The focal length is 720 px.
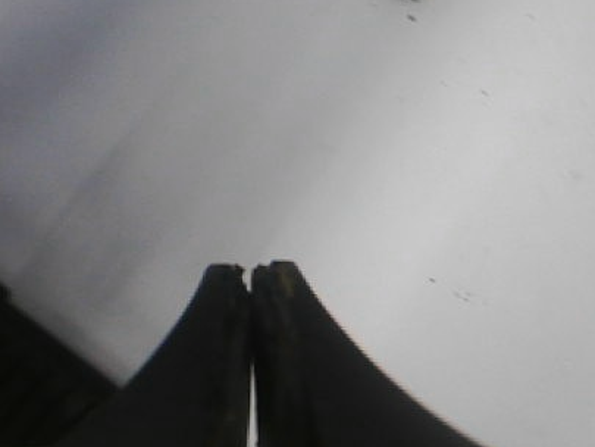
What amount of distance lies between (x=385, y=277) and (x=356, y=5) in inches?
5.05

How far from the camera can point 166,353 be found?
0.091 metres

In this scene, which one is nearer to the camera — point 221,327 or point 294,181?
point 221,327

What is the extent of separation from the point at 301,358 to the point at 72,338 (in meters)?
0.232

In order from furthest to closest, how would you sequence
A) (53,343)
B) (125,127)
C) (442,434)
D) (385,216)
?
(385,216) → (125,127) → (53,343) → (442,434)

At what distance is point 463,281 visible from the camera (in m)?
0.335

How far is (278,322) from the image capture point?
3.95 inches

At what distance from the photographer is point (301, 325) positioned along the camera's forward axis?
98mm

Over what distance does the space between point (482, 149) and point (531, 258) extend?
2.12 inches

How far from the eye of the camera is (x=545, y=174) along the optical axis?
348mm

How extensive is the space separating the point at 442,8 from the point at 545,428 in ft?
0.643

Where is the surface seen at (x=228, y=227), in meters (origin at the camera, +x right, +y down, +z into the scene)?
(-0.030, 0.002, 0.316)

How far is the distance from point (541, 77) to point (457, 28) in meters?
0.047

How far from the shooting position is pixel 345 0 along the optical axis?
0.338 m

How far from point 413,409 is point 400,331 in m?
0.252

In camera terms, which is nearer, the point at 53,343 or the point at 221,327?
the point at 221,327

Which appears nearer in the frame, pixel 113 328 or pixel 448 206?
pixel 113 328

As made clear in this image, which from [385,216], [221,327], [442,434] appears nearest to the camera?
[442,434]

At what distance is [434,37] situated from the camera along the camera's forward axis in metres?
0.345

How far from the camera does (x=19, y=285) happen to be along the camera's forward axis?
295mm

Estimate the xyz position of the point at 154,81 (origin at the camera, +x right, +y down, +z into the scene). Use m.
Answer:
(-0.064, -0.063, 0.315)

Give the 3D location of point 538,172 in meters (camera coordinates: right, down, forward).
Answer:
(0.113, -0.024, 0.348)

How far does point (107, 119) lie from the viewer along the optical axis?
1.014 ft
